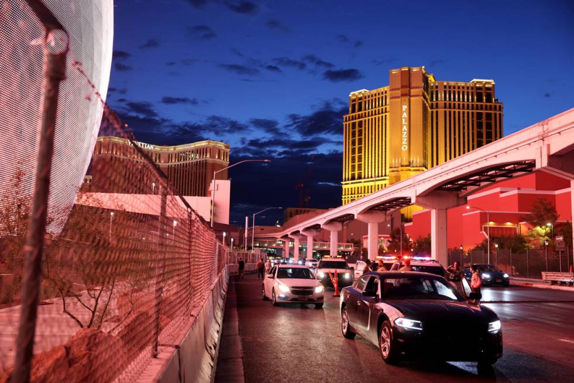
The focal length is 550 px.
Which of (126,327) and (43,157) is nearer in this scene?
(43,157)

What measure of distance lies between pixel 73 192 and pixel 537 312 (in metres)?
17.7

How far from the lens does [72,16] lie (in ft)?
25.5

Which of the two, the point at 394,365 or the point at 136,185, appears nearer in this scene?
the point at 136,185

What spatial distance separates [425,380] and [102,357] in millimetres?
5506

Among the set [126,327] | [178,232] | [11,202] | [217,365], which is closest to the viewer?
[11,202]

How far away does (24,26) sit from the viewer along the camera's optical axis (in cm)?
278

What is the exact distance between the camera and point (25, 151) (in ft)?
10.6

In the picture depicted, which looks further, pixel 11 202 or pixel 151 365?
pixel 151 365

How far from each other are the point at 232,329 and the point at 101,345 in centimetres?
931

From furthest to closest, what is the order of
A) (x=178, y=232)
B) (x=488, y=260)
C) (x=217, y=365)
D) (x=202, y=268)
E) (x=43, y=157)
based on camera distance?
(x=488, y=260)
(x=202, y=268)
(x=217, y=365)
(x=178, y=232)
(x=43, y=157)

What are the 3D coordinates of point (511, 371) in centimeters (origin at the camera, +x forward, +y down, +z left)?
(900, 292, -364)

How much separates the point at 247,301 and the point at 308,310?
3729 millimetres

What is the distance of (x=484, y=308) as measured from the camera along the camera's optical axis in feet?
31.5

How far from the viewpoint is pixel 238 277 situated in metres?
45.3

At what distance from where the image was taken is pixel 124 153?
3.96 m

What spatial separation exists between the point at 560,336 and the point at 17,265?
1233cm

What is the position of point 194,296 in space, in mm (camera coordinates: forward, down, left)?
(10133, 1914, 1684)

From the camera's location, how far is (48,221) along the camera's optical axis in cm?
446

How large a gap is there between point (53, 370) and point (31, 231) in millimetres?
2157

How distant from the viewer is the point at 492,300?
23953 millimetres

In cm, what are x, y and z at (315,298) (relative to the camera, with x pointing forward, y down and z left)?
(1917, 368, -100)

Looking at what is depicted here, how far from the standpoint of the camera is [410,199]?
53.2 m
